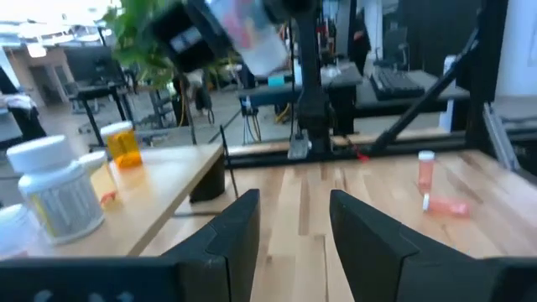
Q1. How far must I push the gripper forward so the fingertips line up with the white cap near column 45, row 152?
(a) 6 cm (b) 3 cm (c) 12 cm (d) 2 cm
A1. c

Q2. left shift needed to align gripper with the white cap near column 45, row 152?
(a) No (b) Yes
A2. b

